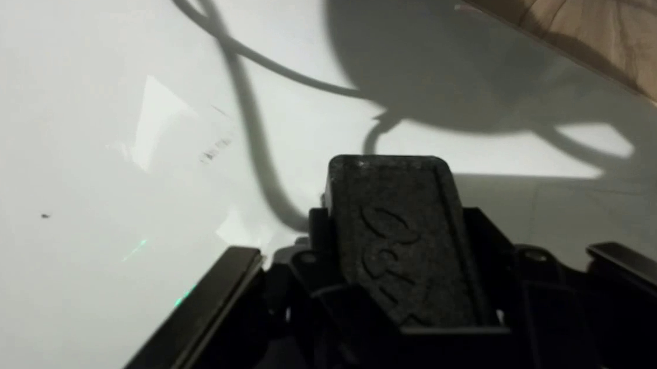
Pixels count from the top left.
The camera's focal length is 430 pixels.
Query: distance from camera to the spot at (464, 294) (m)? Answer in JSON.
Result: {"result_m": 0.132}
Query: Depth comparison between the spot at (223, 295) and the spot at (322, 255): which is farther? Answer in JSON.
Result: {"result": "spot at (322, 255)"}
Query: How far off is the spot at (325, 344) from whoever took this picture (m)? Answer in JSON.
Result: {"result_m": 0.101}
Query: When you look at this picture and think about how far things are from the camera, which would you say is nearer, the spot at (393, 303) or the spot at (415, 217)? Answer in JSON.
Result: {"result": "spot at (393, 303)"}
Query: does the spot at (395, 274) exceed 0.058 m in distance from the camera
Answer in JSON.
Result: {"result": true}
Query: Distance, the spot at (223, 295) to the spot at (322, 255) (m)? Answer in JSON.
Result: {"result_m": 0.033}
Query: Estimate how far the spot at (464, 294) lies from the spot at (393, 303) in the physical scene. Give it in m. Answer in JSON.
Result: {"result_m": 0.023}
